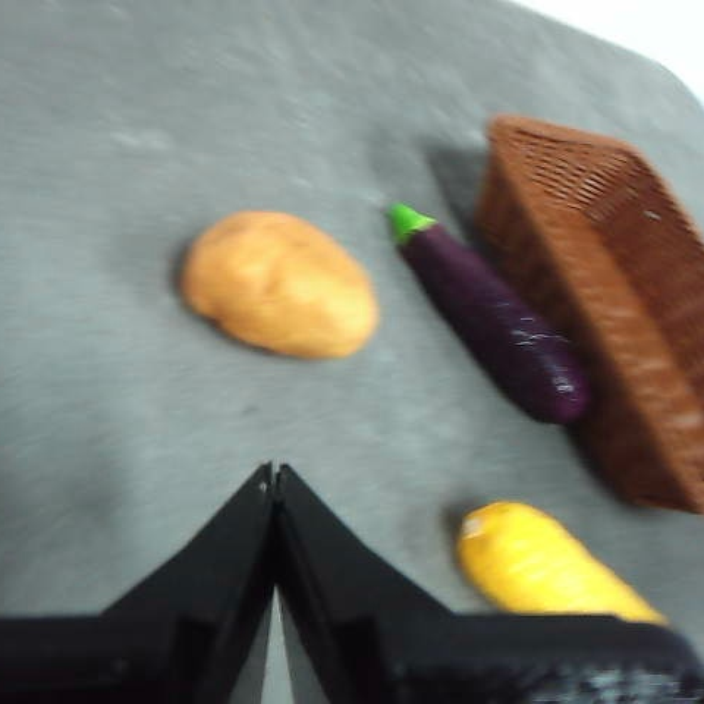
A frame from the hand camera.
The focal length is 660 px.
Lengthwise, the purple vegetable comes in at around 6.7 inches.
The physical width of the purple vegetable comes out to 1.6 inches.
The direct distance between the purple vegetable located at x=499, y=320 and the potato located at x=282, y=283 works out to 6.1 inches.
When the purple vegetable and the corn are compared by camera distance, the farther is the purple vegetable.
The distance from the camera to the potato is 11.3 inches.
